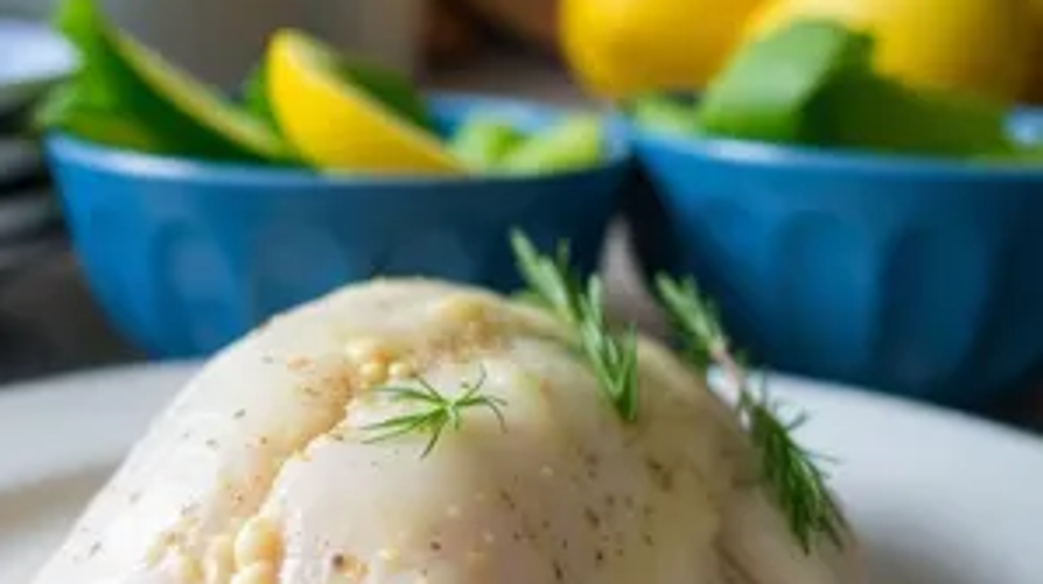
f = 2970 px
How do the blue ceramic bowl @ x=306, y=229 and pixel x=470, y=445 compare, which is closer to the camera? Pixel x=470, y=445.
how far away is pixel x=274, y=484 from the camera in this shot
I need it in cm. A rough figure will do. About 57 centimeters.
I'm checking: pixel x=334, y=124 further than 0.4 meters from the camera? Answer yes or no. Yes.
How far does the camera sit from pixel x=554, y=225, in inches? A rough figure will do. About 28 inches.
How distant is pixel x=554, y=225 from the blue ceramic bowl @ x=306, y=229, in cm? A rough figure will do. About 6 centimeters.
